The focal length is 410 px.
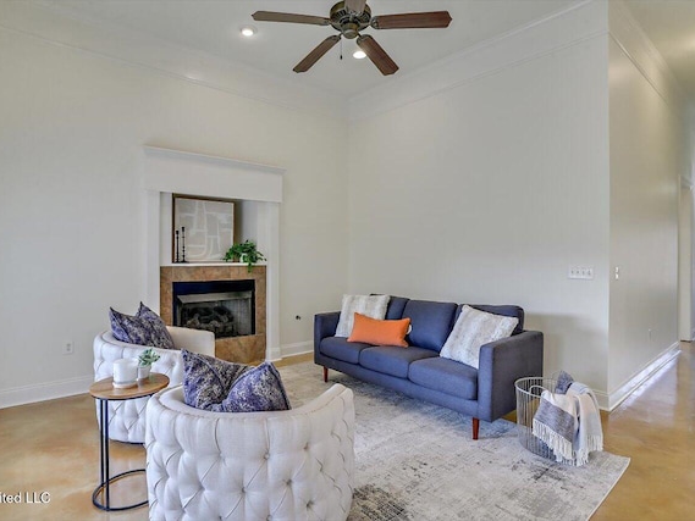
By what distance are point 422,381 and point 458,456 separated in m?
0.65

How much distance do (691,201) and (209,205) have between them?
6.78 metres

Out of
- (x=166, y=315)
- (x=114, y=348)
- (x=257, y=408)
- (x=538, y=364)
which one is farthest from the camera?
(x=166, y=315)

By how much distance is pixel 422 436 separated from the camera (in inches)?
117

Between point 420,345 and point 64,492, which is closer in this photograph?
point 64,492

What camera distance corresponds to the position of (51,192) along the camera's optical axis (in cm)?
361

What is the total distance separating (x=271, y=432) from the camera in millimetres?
1506

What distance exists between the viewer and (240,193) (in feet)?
15.6

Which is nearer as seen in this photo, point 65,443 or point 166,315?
point 65,443

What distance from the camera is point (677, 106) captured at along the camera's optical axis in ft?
17.7

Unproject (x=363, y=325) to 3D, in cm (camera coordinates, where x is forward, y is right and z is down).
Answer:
(403, 15, 64)

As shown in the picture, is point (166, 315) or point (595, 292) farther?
point (166, 315)

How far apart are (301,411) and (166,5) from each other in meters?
3.78

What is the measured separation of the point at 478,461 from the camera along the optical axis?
262 centimetres

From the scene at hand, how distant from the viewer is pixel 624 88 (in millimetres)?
3804

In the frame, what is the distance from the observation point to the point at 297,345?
544 centimetres

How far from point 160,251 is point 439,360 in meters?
3.00

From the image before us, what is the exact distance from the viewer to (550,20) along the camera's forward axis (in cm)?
379

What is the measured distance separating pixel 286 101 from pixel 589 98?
3.39 metres

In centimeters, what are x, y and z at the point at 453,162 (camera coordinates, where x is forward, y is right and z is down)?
(463, 119, -110)

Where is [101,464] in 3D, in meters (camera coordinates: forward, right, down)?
(2.24, -1.37, 1.14)

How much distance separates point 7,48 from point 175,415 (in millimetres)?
3751

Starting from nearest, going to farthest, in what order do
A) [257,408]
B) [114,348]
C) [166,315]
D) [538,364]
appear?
[257,408] < [114,348] < [538,364] < [166,315]
